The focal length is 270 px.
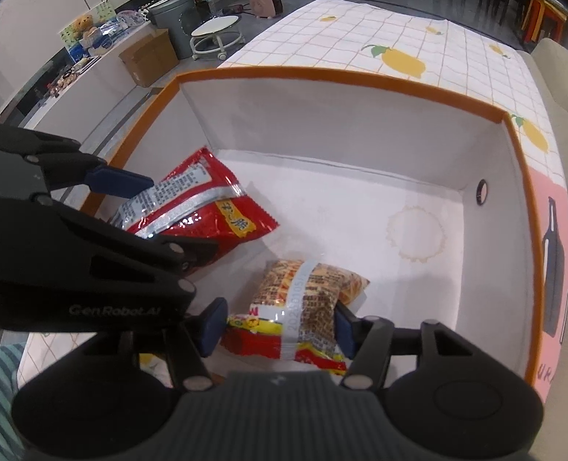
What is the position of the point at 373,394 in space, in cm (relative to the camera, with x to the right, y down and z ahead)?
(2.0, 3.5, 4.9)

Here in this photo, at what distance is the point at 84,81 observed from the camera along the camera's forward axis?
0.967 metres

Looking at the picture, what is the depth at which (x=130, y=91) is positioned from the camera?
1.250 meters

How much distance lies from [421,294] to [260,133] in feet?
0.691

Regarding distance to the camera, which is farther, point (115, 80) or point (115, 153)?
point (115, 80)

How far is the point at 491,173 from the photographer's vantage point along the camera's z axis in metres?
0.169

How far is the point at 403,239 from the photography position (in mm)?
227

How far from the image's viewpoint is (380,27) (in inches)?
16.84

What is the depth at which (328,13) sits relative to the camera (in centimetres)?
48.8

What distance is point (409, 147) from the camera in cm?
21.3

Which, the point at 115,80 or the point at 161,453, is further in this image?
the point at 115,80

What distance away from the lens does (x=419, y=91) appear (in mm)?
161

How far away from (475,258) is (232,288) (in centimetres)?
20.7

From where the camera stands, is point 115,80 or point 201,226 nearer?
point 201,226

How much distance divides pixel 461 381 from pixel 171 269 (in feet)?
0.356

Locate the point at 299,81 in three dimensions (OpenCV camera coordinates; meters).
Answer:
(0.013, -0.116, 0.191)

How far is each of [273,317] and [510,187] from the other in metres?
0.177

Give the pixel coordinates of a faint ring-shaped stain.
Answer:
(415, 234)
